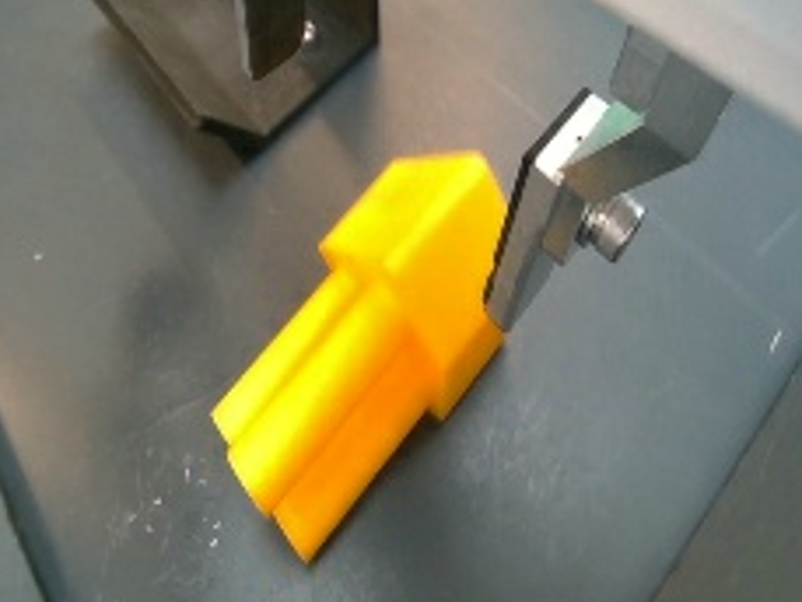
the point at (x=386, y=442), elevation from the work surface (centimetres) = 1.9
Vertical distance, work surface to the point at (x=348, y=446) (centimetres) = 2.3
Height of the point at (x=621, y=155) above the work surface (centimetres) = 12.0
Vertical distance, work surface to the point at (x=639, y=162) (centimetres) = 12.1
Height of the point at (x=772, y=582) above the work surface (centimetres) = 2.6
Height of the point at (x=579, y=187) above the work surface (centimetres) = 11.4
